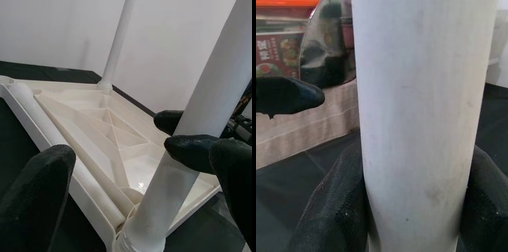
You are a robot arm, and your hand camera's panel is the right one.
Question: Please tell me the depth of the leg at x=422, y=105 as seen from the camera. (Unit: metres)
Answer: 0.051 metres

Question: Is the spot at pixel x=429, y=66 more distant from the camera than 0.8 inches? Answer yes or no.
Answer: yes

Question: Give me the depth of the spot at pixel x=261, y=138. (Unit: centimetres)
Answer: 66.7 centimetres

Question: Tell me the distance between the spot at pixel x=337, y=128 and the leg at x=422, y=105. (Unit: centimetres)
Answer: 78.2 centimetres

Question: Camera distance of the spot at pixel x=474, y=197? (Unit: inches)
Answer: 2.5 inches

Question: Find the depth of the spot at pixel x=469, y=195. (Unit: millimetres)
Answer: 65 millimetres

